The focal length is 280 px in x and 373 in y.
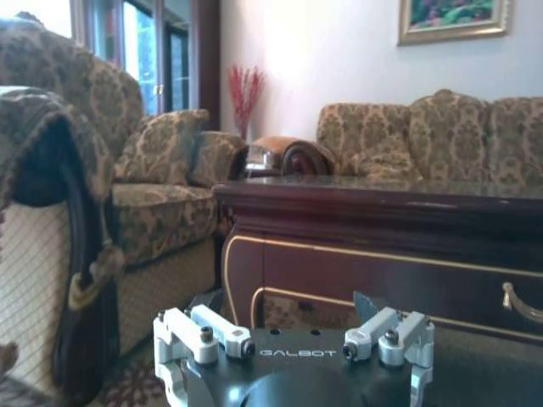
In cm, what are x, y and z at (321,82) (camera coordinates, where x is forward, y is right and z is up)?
(257.7, 42.4, 86.6)

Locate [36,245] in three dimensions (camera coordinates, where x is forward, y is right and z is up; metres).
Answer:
(0.748, -0.657, -0.082)

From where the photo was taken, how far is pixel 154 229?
950mm

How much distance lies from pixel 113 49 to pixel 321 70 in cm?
224.1

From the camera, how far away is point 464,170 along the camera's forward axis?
1.943m

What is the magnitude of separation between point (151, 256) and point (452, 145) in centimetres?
207.2

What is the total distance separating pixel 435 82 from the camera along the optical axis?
2.295 m

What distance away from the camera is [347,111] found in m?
2.276

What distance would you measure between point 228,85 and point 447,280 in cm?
268.4

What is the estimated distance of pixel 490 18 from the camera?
2127 mm

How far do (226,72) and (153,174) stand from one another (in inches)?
71.80

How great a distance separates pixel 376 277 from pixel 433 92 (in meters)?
2.185

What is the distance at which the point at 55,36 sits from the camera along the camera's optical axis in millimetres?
1218

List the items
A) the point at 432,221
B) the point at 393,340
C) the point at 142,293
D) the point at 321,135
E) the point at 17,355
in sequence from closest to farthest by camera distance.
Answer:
the point at 393,340 → the point at 432,221 → the point at 17,355 → the point at 142,293 → the point at 321,135

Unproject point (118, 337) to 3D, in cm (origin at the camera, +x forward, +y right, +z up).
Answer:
(89.0, -51.2, -32.0)

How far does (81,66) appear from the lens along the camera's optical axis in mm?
1322

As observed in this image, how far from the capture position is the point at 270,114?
274.9cm

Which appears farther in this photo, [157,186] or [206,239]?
[206,239]

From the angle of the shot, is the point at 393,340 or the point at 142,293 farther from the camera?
the point at 142,293

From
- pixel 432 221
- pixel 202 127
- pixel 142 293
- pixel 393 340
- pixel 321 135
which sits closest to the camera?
pixel 393 340

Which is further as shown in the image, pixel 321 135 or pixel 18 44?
pixel 321 135

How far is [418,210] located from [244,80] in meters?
2.459

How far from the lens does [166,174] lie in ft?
4.356
